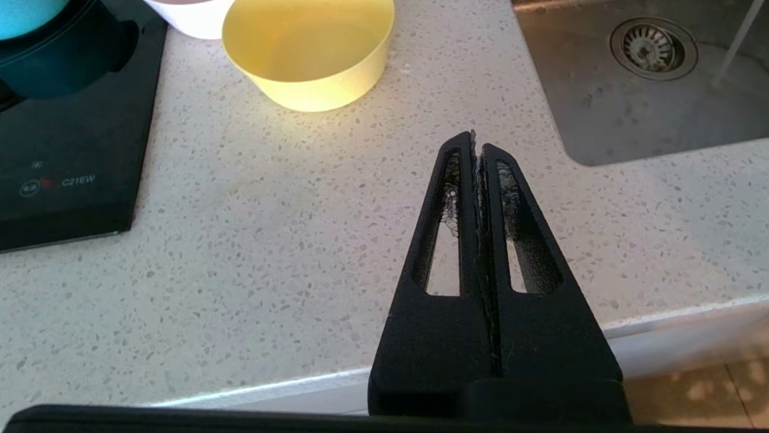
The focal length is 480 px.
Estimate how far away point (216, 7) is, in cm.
35.5
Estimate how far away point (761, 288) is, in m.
0.27
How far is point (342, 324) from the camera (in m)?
0.27
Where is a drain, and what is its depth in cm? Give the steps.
Location: (653, 49)
Opposite edges: (611, 49), (696, 49)
Span in pixels = 696 − 611 = 85 px
Actual span ≈ 11.4 cm
Distance from the camera = focal length × actual span / span in pixels = 480 × 11.4 / 85 = 64.4 cm
